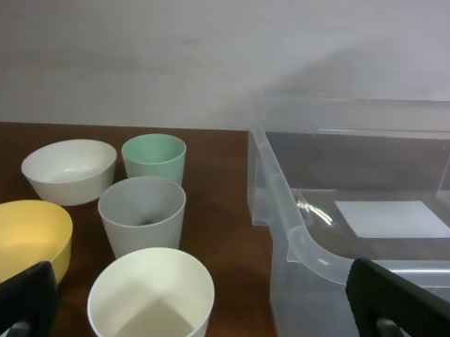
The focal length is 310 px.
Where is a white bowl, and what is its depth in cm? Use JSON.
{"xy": [68, 168], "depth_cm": 45.1}
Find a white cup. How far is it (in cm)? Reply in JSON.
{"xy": [152, 290], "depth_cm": 23.2}
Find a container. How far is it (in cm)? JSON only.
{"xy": [353, 158], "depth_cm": 41.5}
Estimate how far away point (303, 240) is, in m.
0.154
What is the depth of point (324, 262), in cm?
14.3
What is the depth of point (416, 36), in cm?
53.6
